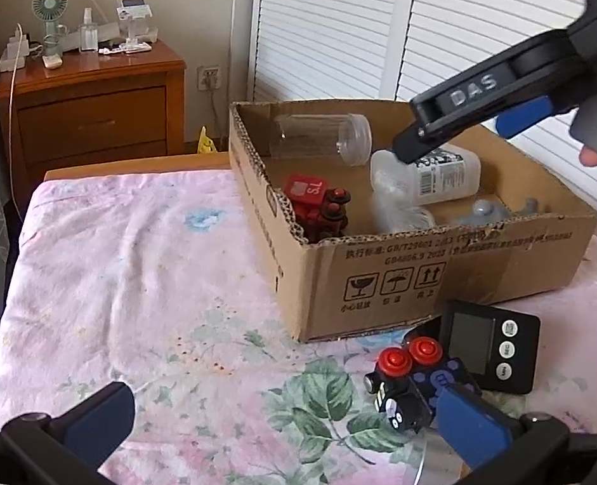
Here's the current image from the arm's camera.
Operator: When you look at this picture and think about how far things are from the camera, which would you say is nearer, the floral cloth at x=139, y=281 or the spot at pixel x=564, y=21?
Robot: floral cloth at x=139, y=281
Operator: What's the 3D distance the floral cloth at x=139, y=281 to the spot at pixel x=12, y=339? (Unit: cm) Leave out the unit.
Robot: 10.0
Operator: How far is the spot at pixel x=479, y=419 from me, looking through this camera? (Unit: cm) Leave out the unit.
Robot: 10.4
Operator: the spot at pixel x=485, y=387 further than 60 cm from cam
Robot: No.
